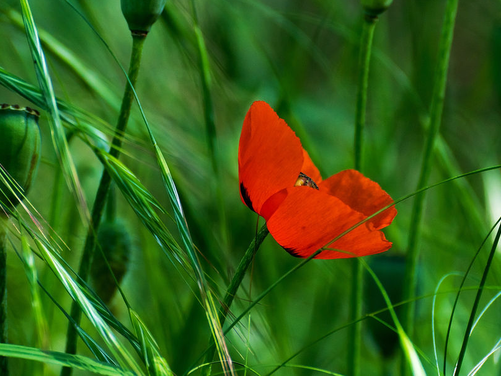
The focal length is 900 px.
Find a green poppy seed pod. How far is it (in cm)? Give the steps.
Position in the image: (377, 301)
Edges: (382, 355), (387, 255)
Size in pixels = √((387 − 382)² + (355 − 255)²) = 100 px
Physical size ≈ 1.9 cm
Depth = focal length × physical size ÷ size in pixels = 900 × 1.9 ÷ 100 = 17.1 cm
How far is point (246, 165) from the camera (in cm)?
12.2
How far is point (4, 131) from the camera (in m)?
0.121
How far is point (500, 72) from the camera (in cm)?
20.0
